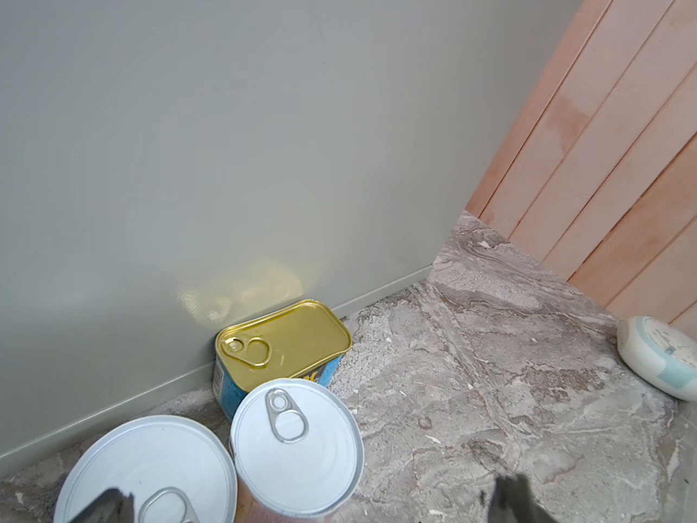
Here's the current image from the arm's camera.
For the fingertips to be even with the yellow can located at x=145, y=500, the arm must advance 0.05m.
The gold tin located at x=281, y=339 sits 0.17m from the gripper's fingertips.
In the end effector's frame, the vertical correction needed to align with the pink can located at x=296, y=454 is 0.07m down.
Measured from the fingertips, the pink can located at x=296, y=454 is 0.11m away.
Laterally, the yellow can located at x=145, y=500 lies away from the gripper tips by 0.07m to the left.
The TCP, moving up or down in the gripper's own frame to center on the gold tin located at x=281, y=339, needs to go 0.06m down.
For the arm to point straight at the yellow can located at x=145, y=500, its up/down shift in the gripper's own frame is 0.06m down.
